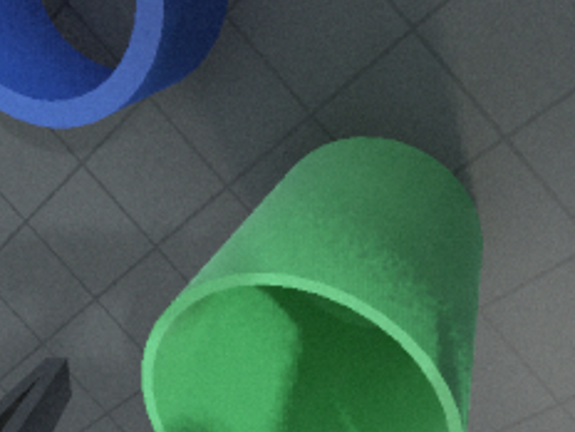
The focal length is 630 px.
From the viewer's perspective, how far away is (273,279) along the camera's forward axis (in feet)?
0.471

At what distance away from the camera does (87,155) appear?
10.75 inches

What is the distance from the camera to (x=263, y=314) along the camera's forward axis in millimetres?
235

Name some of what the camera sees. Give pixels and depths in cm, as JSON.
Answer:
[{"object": "mug", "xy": [318, 373], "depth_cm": 23.2}]

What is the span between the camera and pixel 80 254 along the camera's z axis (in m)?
0.298

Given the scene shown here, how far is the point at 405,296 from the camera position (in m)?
0.148

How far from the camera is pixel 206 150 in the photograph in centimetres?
25.3

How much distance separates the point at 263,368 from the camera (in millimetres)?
221
